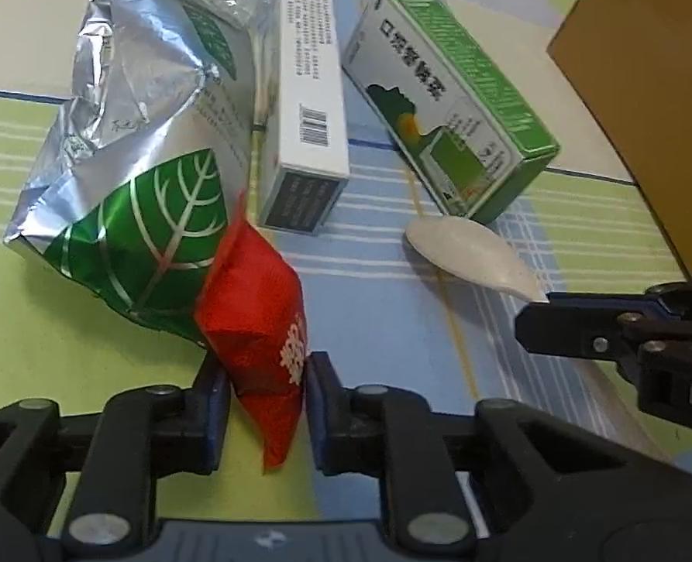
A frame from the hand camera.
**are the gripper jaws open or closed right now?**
Closed on an object

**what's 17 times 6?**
102

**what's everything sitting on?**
A striped, checked cloth

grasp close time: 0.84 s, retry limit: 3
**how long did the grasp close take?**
The grasp close took 0.84 s.

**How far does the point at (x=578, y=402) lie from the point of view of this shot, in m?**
0.230

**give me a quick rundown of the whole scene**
A black gripper is holding a small red packet over a green and blue patterned cloth. Behind it are a silver pouch with a green leaf print, a white box and a green and white box. A pale spoon lies to the right, near another black mechanical part and a brown cardboard-like edge.

